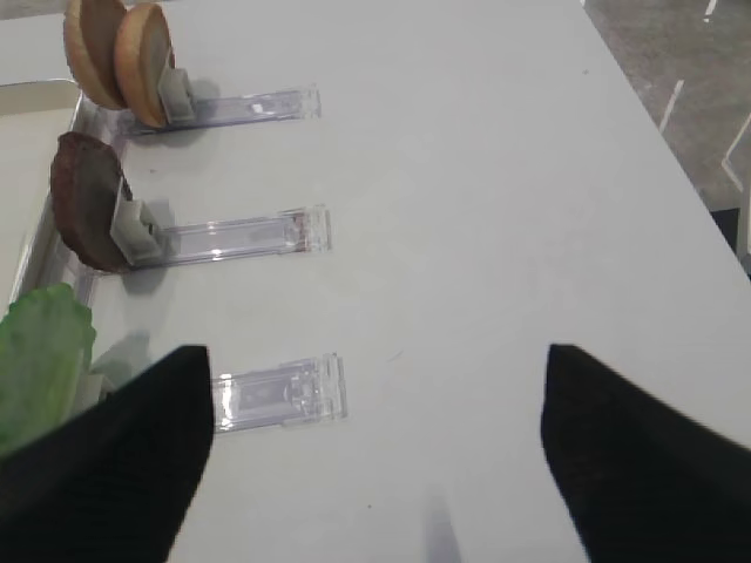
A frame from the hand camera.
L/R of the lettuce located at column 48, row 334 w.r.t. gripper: Left
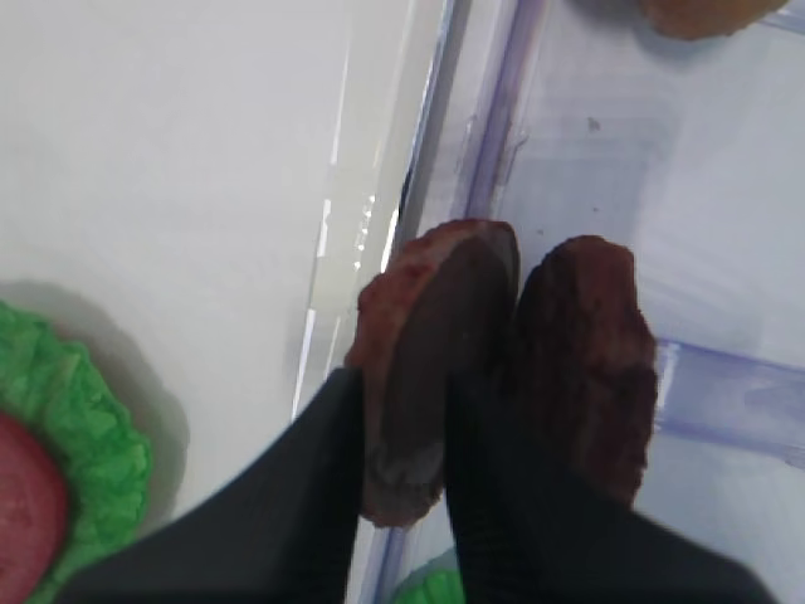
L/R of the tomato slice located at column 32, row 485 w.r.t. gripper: Left
